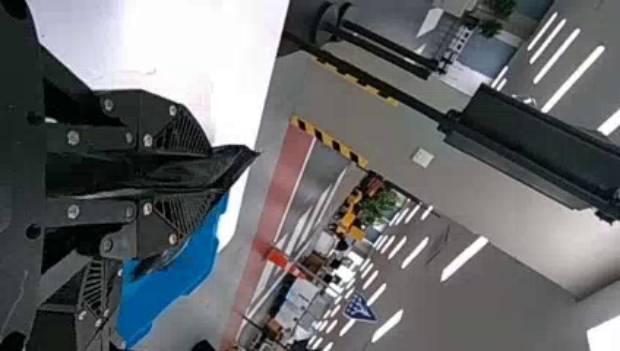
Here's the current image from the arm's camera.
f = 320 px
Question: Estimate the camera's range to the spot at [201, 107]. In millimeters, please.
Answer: around 482 mm

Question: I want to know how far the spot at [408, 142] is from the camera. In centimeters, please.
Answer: around 250.9 cm

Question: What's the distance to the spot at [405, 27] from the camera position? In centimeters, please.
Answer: around 463.5 cm

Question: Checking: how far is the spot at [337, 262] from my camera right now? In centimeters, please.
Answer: around 934.4 cm

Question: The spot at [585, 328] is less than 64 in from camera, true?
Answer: no

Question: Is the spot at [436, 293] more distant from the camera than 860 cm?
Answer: no

